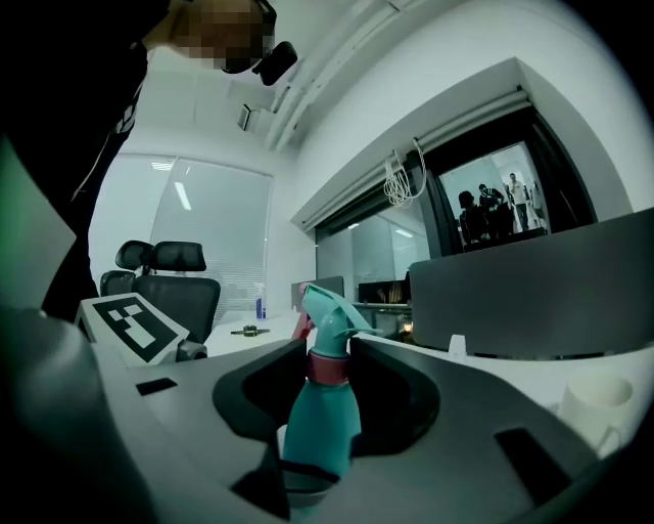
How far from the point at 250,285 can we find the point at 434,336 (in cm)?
156.7

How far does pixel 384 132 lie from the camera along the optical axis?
67.4 cm

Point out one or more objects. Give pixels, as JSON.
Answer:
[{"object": "bottle", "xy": [322, 430]}]

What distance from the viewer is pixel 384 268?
4.669 feet

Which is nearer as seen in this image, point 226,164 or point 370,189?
point 370,189

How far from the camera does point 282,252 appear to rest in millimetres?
1693

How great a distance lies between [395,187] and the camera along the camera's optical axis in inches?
30.78

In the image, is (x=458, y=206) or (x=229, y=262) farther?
(x=229, y=262)

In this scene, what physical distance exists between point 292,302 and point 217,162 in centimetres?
179.5

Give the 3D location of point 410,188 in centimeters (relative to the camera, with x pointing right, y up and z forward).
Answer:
(50.8, 46.3, 83.5)

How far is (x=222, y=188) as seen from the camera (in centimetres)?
140.4

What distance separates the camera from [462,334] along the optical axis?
0.279 metres

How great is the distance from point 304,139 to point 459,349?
2.498m

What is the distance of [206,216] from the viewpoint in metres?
1.303

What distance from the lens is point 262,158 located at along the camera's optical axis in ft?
5.463

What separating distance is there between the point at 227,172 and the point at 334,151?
4.163 feet

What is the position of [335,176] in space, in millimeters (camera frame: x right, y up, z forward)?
(57, 647, 1056)

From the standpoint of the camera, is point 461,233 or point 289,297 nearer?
point 461,233
